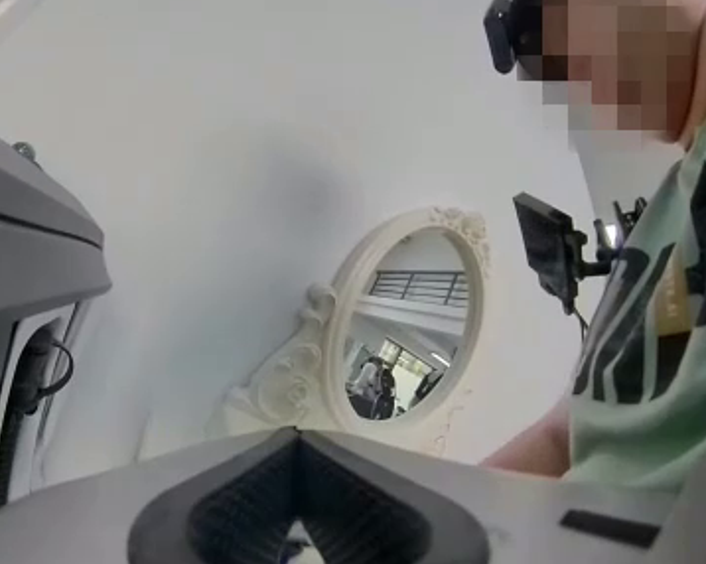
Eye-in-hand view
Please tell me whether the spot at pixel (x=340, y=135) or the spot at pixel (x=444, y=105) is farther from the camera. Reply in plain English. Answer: Looks like the spot at pixel (x=444, y=105).
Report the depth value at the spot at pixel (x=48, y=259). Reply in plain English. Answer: Somewhere near 117 millimetres.
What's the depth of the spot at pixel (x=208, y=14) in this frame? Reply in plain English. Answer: Roughly 511 millimetres.
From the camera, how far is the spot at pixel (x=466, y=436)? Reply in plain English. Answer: The spot at pixel (x=466, y=436) sits about 936 millimetres away.
